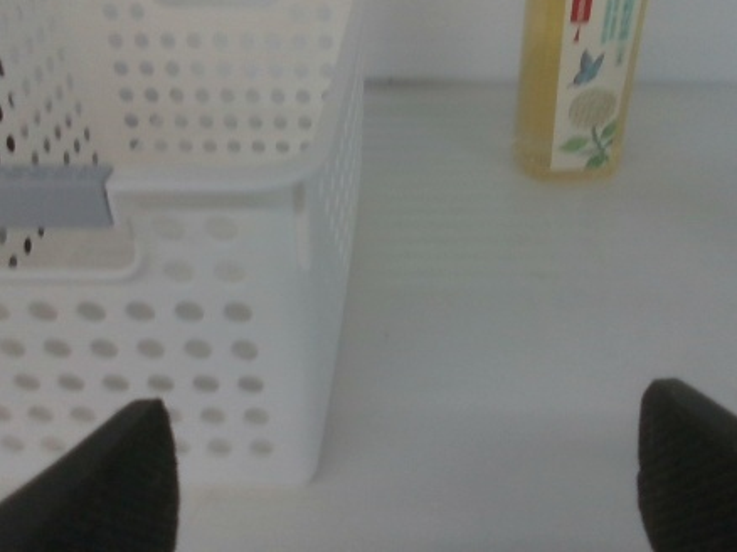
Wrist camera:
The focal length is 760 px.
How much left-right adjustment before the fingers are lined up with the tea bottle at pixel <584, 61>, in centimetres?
10.7 cm to the right.
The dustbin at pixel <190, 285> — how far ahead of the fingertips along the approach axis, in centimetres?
9.9 cm.
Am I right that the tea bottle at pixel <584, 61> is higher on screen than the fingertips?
Yes.
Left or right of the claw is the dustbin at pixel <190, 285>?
Left.
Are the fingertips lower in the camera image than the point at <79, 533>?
No.
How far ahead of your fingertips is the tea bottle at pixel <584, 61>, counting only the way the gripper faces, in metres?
0.344 m.
